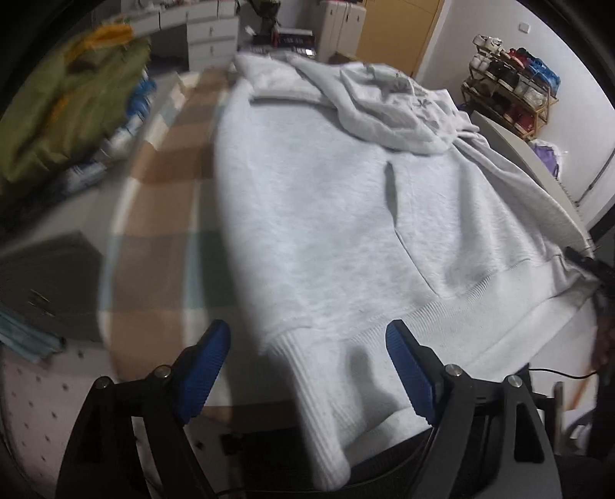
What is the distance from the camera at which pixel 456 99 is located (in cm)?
131.5

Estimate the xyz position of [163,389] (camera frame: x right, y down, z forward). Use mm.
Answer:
(-50, 44, 61)

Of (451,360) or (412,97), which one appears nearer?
(451,360)

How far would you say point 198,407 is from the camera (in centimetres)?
7.2

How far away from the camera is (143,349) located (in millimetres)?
119

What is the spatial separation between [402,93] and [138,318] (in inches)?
19.04

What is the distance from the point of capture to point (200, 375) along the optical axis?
0.259ft

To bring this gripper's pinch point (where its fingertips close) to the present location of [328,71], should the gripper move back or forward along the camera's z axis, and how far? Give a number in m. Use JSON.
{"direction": "forward", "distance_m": 0.171}

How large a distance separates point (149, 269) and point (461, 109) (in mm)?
1913

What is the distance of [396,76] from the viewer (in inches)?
12.31

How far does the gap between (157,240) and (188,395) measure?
5.30 inches

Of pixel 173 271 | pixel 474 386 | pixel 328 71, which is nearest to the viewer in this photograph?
pixel 474 386

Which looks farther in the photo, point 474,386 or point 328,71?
point 328,71

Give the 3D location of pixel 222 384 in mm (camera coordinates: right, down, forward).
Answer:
(-52, 74, 122)

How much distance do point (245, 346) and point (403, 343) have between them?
0.093 metres

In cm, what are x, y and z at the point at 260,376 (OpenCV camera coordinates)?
(-2.9, 7.0, 12.9)

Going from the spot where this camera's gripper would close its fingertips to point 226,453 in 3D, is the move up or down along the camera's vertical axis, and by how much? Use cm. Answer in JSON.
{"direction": "down", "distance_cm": 8.0}

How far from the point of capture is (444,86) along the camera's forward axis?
1378 mm

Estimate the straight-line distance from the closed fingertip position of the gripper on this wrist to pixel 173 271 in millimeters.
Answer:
103

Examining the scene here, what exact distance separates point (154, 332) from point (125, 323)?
2.6cm

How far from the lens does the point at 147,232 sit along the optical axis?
16.0 cm

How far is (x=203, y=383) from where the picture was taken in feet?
0.262

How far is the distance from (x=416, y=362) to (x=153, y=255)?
18.3cm

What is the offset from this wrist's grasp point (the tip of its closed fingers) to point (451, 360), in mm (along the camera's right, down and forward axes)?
(105, 39, 11)

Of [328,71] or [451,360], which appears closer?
[451,360]

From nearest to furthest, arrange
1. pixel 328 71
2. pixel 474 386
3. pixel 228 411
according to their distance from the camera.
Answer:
pixel 474 386, pixel 228 411, pixel 328 71
